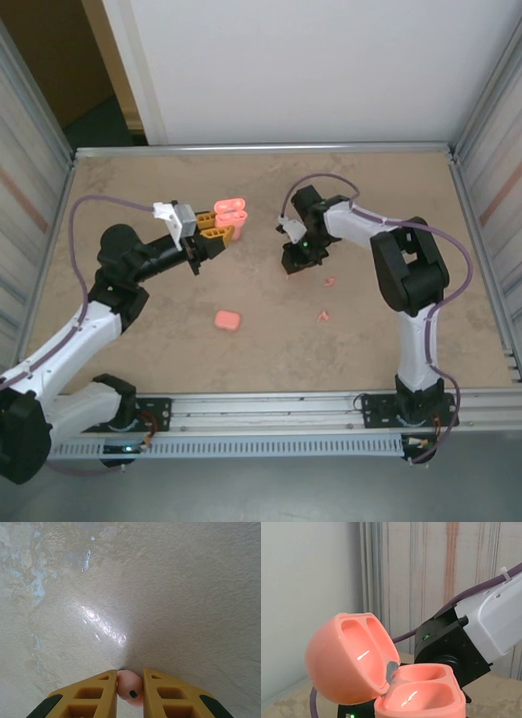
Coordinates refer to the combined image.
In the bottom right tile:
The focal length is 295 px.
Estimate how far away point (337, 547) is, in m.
0.842
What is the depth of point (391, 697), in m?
0.067
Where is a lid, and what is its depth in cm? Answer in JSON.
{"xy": [344, 656], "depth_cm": 6.5}
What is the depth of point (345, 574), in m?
0.892
